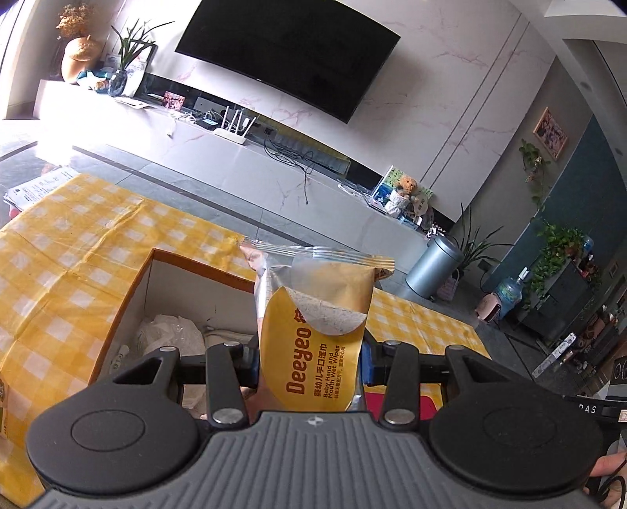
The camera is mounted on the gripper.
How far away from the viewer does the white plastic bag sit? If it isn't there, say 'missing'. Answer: 0.29 metres
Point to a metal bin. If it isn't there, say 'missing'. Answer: column 431, row 266
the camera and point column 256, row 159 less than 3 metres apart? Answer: yes
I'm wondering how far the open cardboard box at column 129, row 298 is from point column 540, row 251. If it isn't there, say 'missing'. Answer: 3.23 metres
